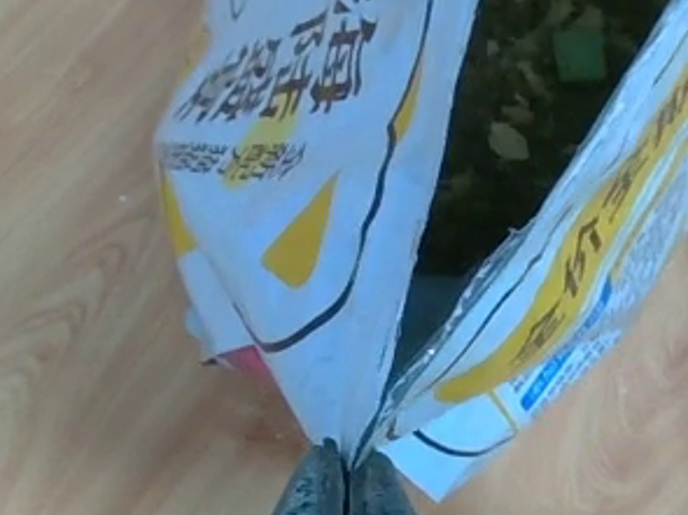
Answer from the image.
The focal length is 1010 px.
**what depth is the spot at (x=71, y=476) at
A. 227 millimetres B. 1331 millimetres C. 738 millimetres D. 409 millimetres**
D

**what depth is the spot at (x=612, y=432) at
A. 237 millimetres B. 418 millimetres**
B

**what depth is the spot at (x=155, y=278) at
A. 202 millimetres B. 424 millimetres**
B

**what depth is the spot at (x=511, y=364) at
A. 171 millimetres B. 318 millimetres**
A

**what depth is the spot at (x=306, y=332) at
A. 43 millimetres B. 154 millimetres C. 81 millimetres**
B

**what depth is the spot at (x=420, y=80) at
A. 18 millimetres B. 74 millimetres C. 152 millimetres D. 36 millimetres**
C

